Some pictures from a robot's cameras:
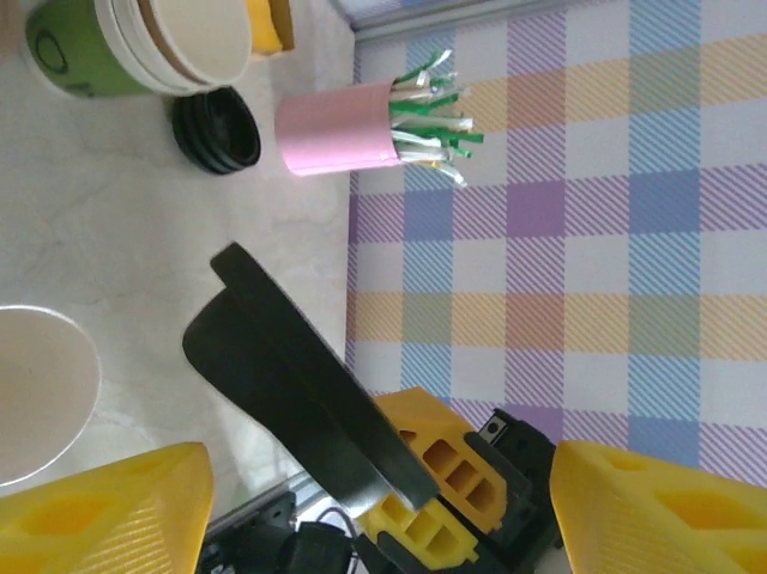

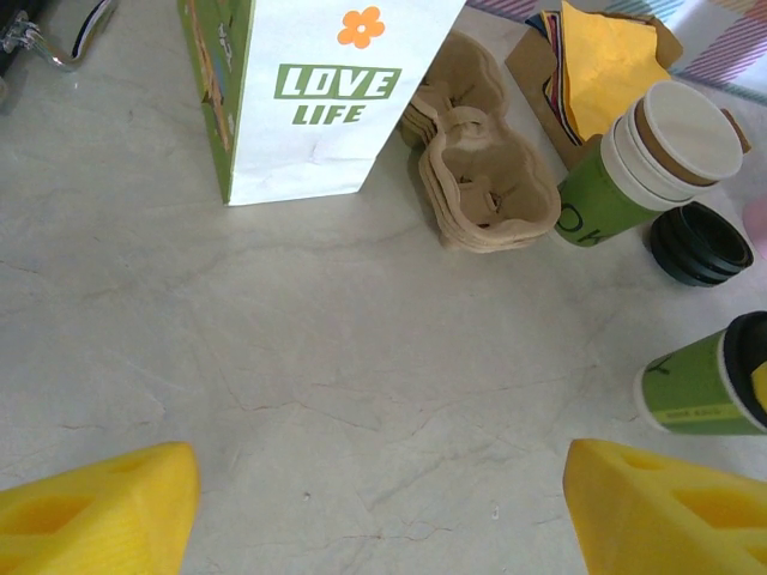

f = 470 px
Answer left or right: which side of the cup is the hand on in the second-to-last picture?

Right.

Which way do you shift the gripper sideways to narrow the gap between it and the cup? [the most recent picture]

Right.

